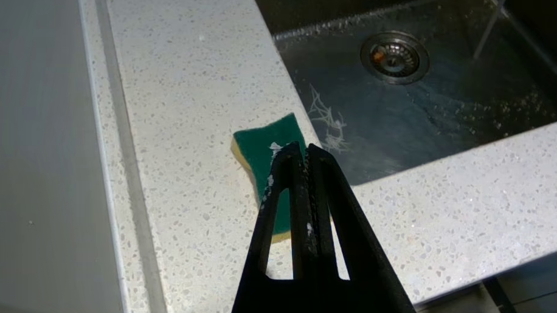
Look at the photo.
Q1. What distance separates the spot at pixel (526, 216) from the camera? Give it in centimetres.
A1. 30.2

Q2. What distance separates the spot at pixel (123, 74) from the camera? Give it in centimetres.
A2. 37.5

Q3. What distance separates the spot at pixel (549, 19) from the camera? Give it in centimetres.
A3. 64.1

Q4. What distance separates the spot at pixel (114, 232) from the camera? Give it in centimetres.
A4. 25.9

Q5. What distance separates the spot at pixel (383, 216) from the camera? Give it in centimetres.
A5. 30.1

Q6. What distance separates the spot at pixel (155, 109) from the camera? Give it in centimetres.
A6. 35.1

